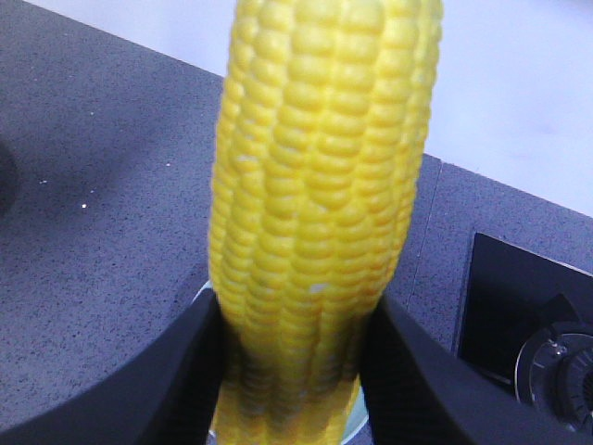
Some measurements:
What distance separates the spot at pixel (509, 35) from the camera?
Around 0.443 m.
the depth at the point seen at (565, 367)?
Around 0.411 m.
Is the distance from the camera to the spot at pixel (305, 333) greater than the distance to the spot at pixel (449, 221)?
No.
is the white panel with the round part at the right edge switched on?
That panel is black, not white.
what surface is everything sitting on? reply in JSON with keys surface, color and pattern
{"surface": "countertop", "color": "dark grey", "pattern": "speckled"}
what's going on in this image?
A black gripper is holding a yellow corn cob upright over a pale round dish, with part of a black stove off to the right.
